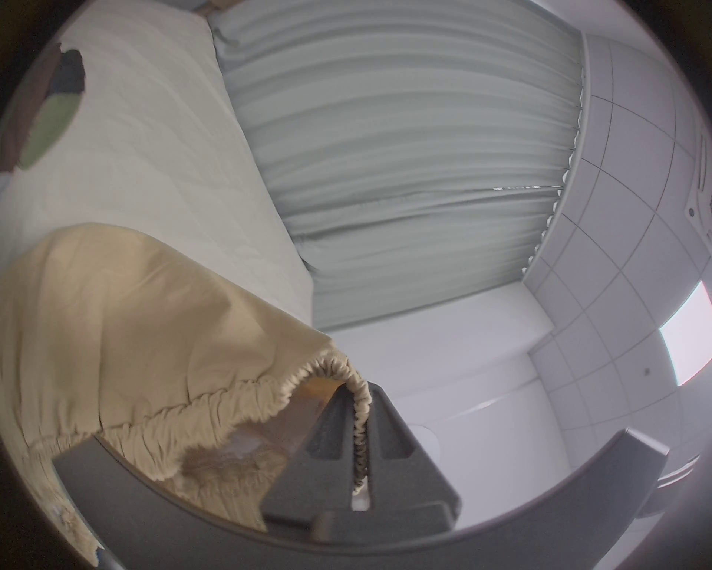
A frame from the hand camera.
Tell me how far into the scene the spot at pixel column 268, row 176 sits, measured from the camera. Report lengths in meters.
0.985 meters.
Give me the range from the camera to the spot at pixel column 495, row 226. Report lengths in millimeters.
Around 1422 millimeters.
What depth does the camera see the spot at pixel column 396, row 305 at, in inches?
Estimated at 79.5 inches.
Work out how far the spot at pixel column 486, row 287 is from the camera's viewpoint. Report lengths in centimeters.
Roughly 208.9 centimeters.
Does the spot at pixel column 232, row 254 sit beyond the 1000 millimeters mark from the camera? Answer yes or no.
No
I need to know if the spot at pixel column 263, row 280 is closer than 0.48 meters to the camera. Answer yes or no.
No
